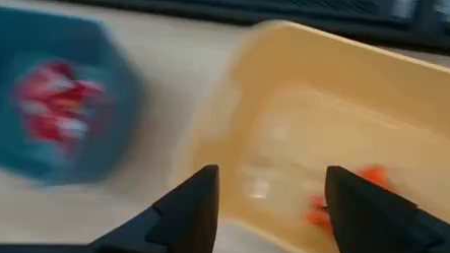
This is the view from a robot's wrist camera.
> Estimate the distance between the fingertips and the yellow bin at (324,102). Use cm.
18.6
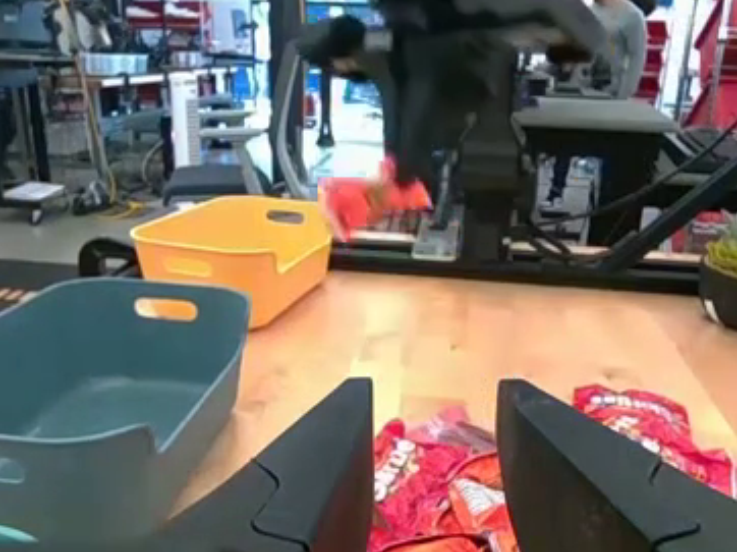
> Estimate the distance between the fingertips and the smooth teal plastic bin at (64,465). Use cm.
23.6
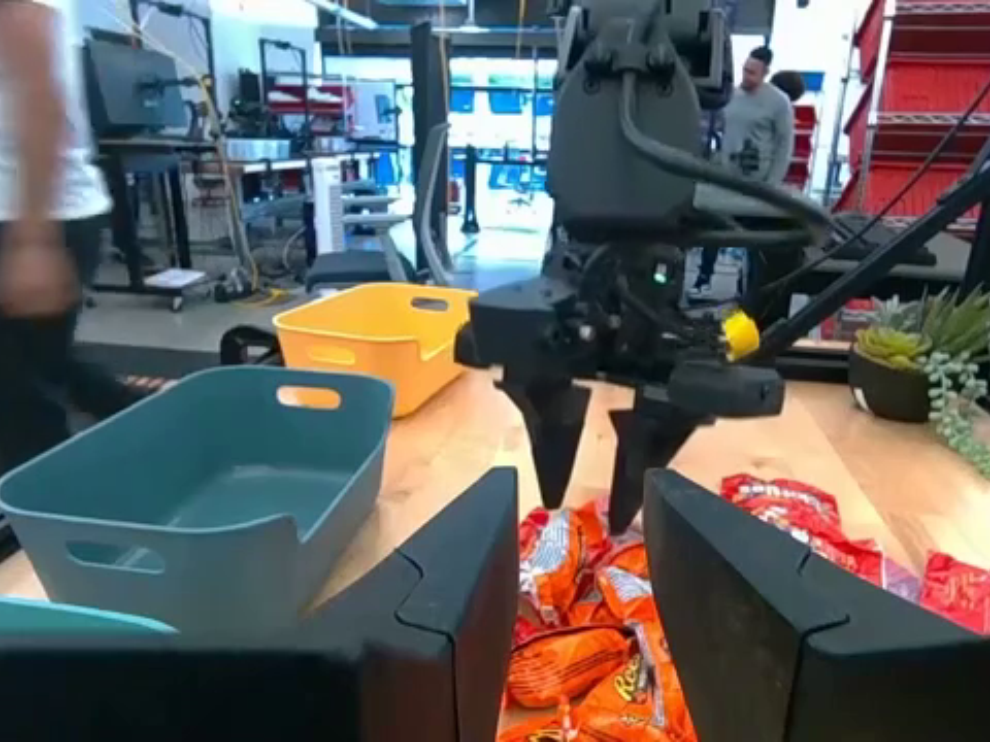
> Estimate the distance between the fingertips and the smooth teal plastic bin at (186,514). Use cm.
39.9
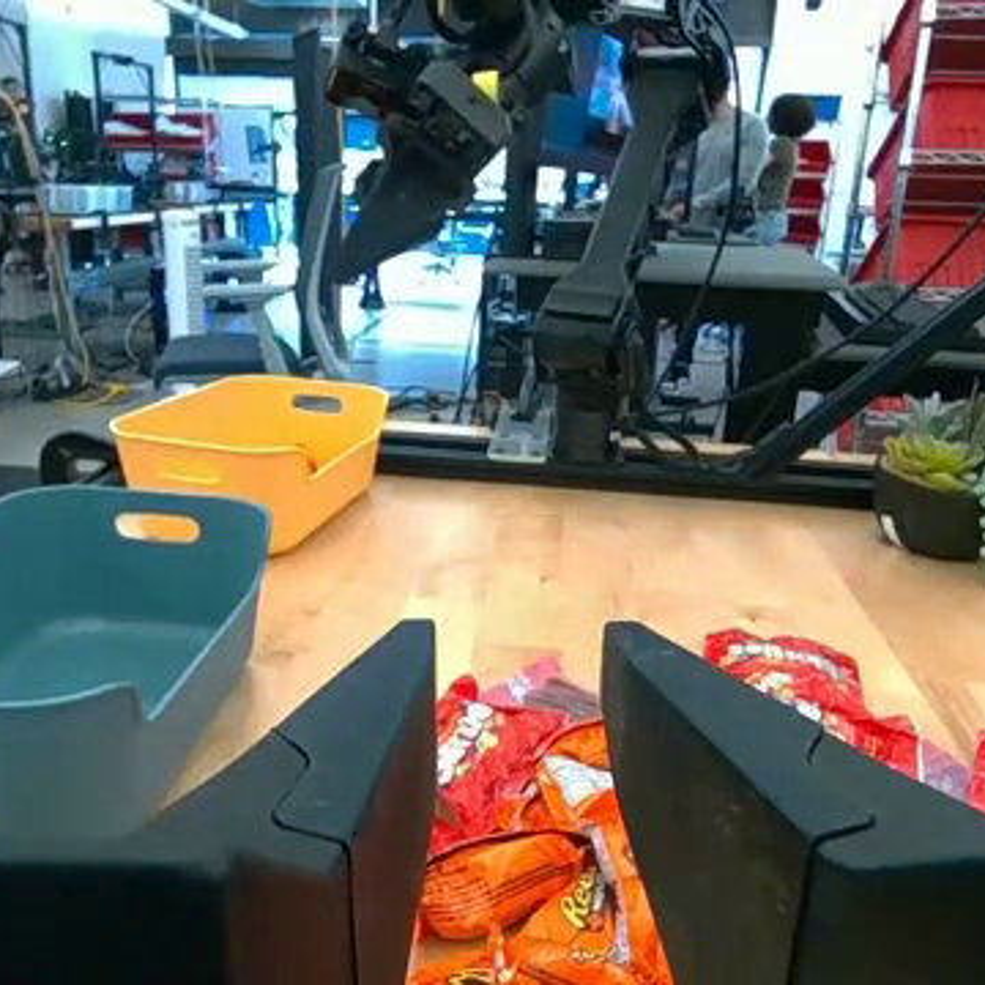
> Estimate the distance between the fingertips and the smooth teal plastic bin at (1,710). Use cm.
23.1
